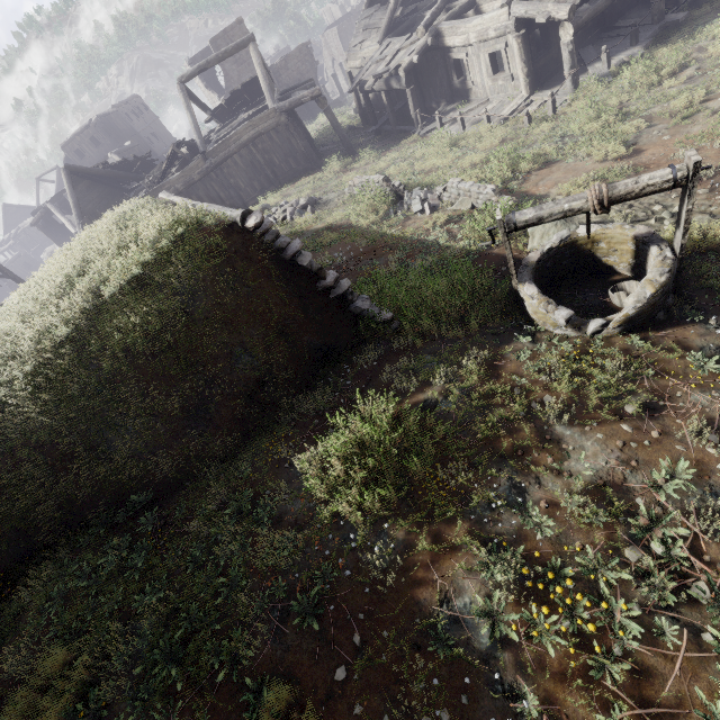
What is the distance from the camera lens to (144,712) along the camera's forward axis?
3.46 m

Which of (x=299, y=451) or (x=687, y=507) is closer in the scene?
(x=687, y=507)

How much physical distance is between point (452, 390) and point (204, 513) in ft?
12.7

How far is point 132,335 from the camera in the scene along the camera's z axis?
532cm

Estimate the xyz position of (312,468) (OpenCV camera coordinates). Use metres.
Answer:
(-0.64, 1.45, 4.82)

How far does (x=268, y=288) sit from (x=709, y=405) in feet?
19.6

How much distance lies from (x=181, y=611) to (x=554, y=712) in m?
3.73

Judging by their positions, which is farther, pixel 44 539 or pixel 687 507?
pixel 44 539

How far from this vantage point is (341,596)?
12.4 feet

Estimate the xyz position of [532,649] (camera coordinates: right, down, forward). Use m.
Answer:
(1.46, 2.44, 3.04)

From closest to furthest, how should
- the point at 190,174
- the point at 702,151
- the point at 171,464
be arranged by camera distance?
1. the point at 171,464
2. the point at 702,151
3. the point at 190,174

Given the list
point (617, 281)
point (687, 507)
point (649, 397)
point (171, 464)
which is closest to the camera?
point (687, 507)

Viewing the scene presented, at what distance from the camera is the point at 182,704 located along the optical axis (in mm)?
3414

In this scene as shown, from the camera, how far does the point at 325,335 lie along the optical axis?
21.0ft

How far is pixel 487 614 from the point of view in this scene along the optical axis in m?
3.29

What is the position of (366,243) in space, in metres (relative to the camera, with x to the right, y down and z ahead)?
(0.18, -3.36, 10.40)

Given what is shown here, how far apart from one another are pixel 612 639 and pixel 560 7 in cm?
1777

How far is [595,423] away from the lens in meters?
4.27

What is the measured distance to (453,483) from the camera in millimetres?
4301

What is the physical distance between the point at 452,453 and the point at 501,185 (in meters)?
9.33

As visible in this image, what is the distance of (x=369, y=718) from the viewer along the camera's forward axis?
3.02 m

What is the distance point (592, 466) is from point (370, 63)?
23440mm

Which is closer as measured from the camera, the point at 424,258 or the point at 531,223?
the point at 531,223
